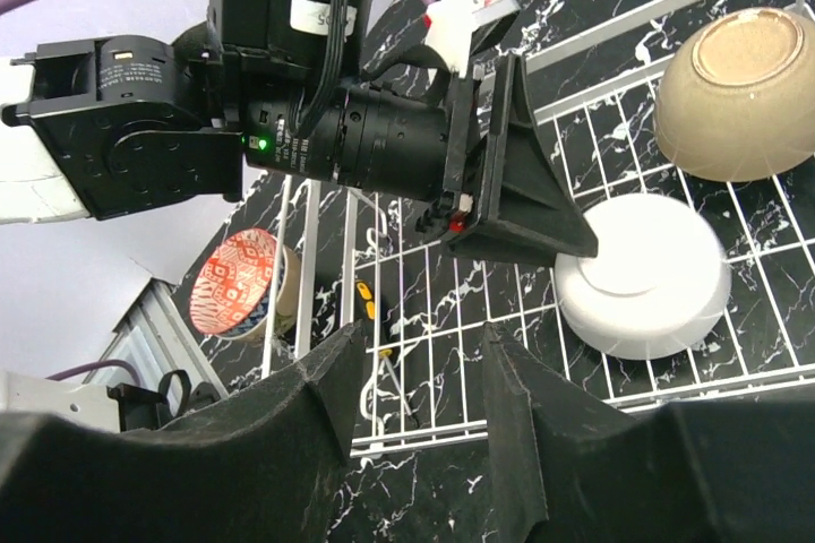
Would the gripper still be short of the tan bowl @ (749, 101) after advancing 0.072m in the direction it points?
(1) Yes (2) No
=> 1
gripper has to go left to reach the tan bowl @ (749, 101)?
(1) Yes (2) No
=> 2
